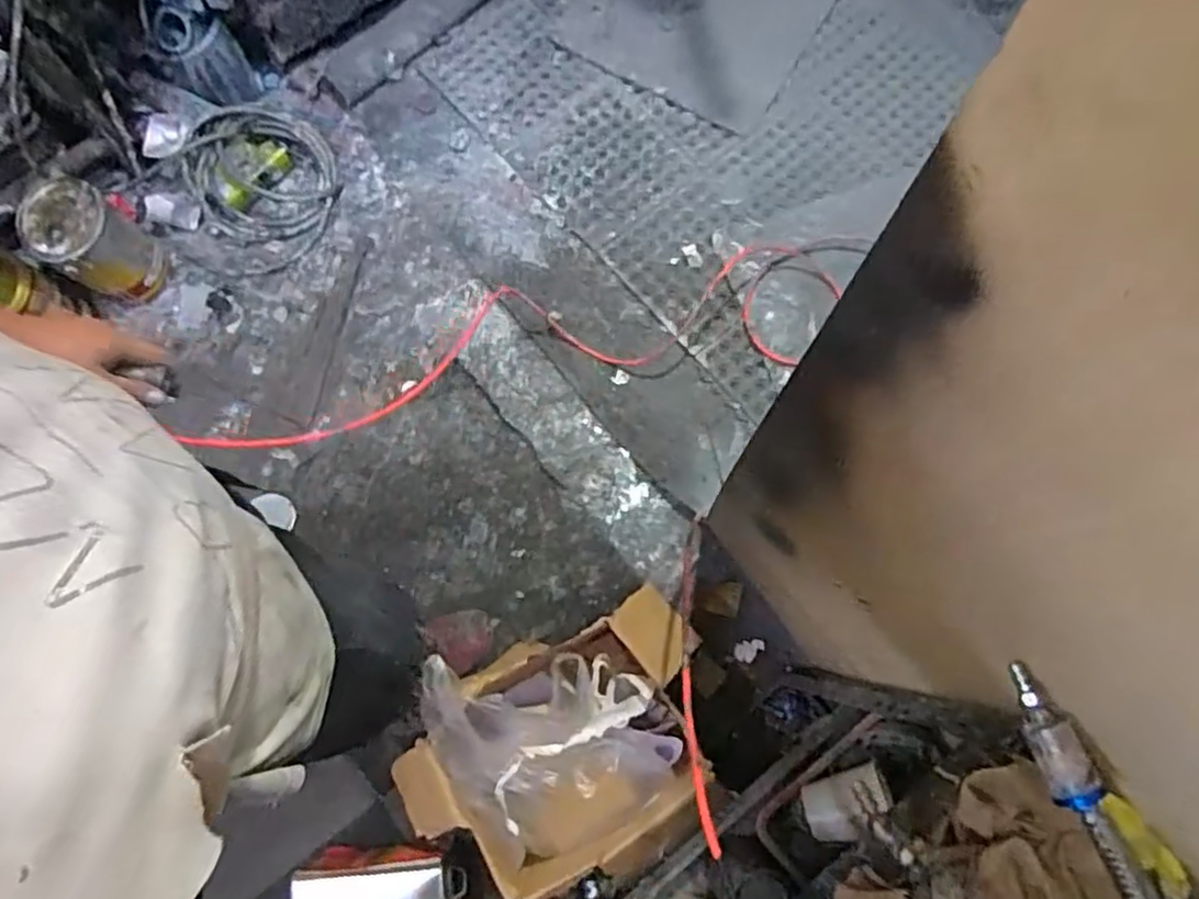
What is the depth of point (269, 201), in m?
1.504
